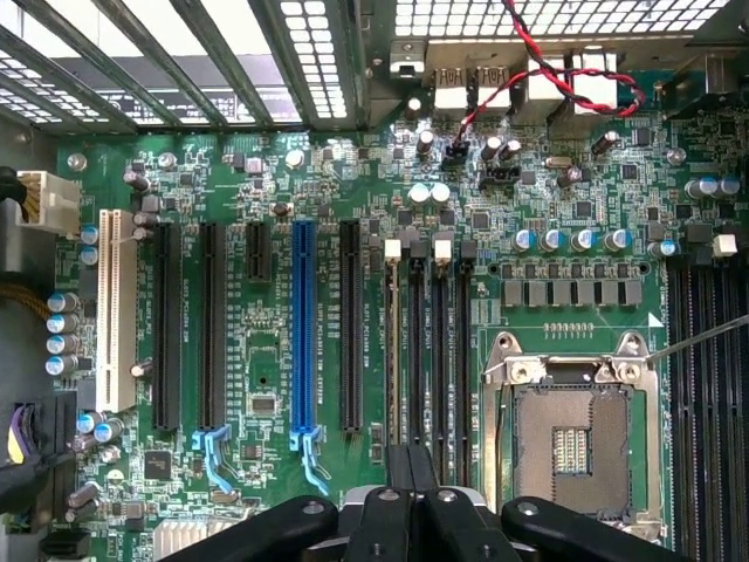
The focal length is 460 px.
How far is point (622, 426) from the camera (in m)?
0.20
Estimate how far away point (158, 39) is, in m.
0.14
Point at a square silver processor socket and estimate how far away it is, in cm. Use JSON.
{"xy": [574, 445], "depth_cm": 20.1}
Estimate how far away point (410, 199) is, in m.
0.20
